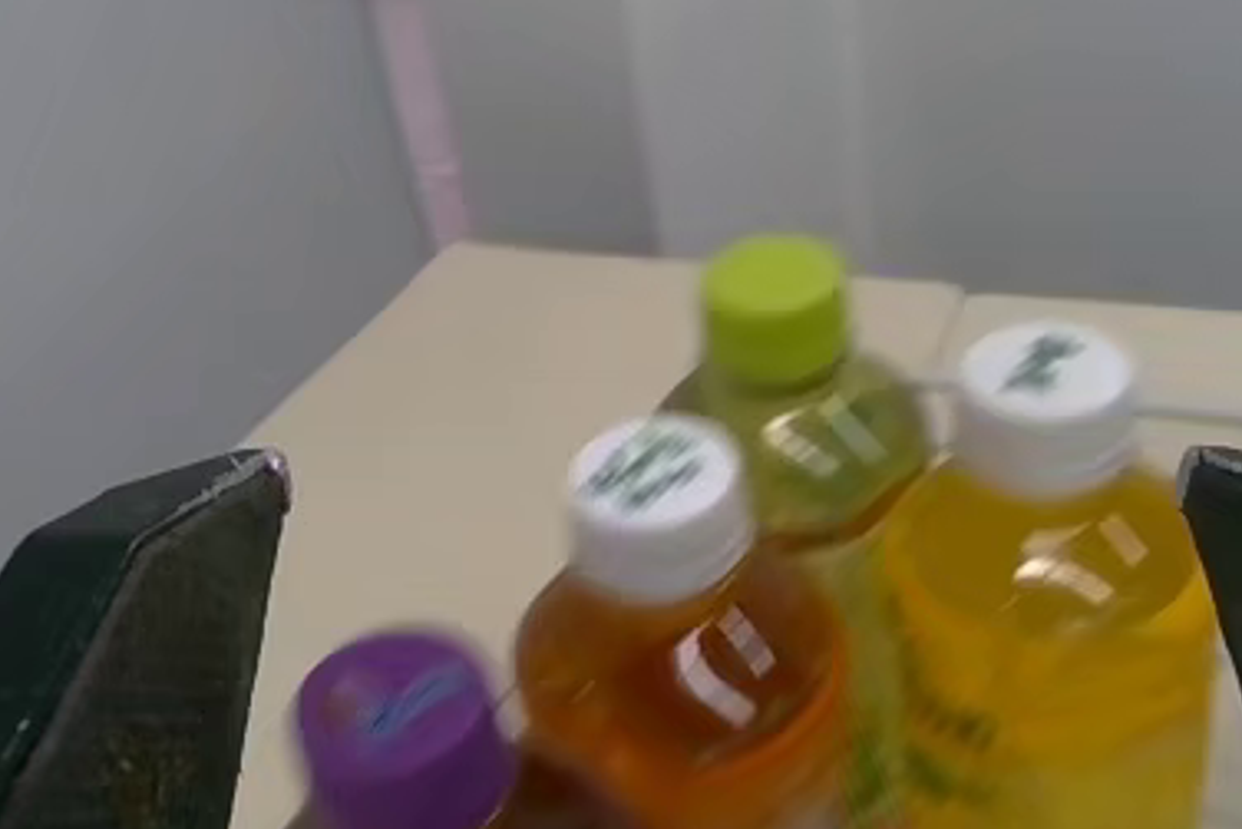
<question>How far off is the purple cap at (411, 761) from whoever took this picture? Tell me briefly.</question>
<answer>Roughly 17.7 cm.</answer>
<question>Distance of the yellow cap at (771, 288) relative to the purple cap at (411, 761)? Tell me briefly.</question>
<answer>About 11.9 cm, straight-line.</answer>
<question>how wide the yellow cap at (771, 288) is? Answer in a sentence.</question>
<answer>That'd be about 2.8 cm.</answer>
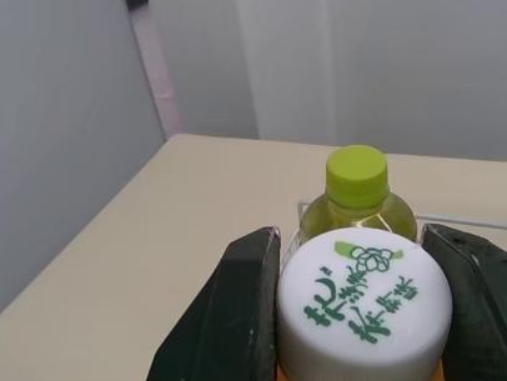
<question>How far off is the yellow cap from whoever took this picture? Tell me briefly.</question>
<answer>Roughly 22.0 cm.</answer>
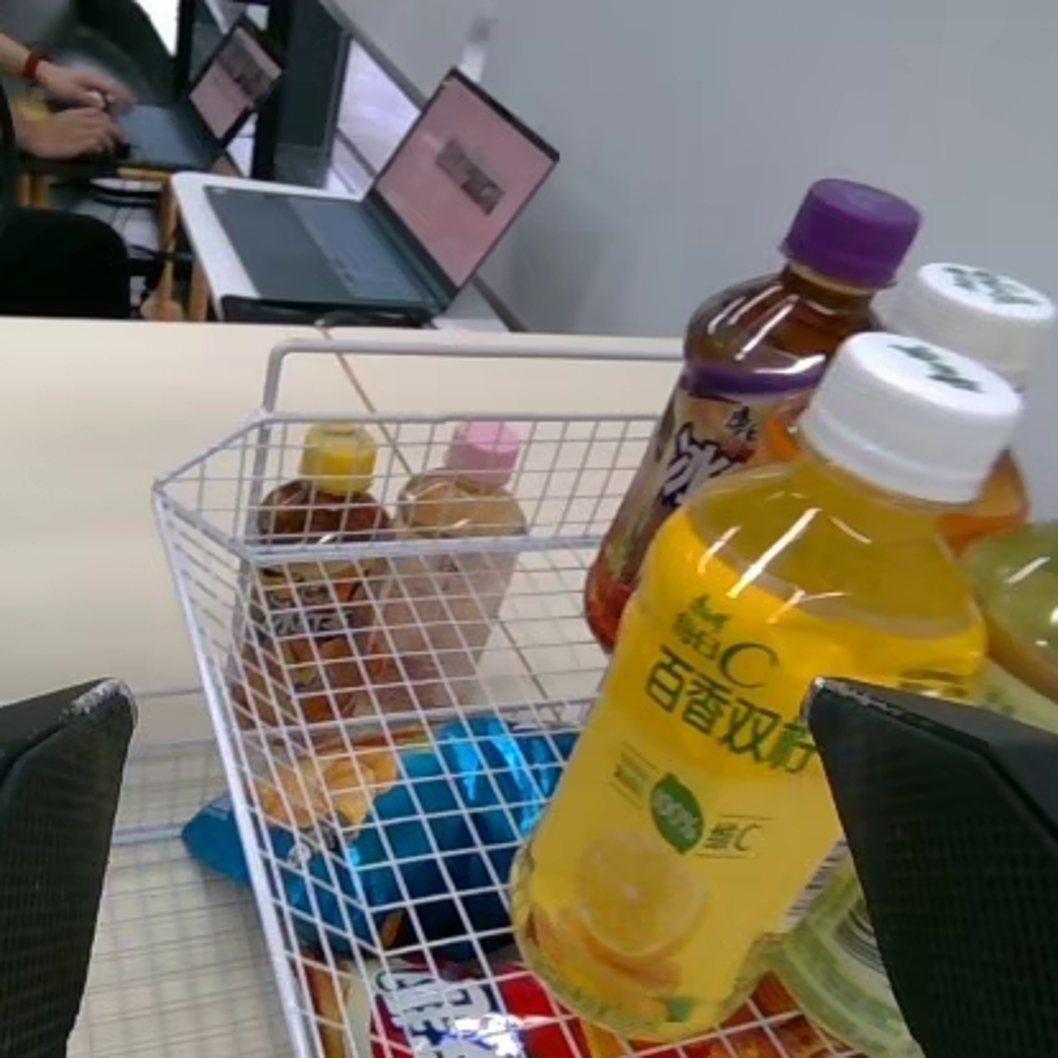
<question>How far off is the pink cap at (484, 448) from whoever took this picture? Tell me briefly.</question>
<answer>Roughly 41.8 cm.</answer>
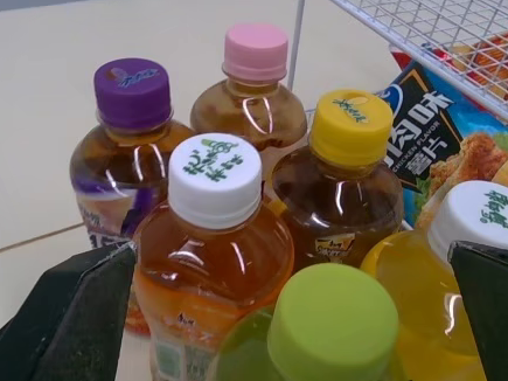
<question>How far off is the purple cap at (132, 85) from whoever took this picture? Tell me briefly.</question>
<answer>Roughly 17.4 cm.</answer>
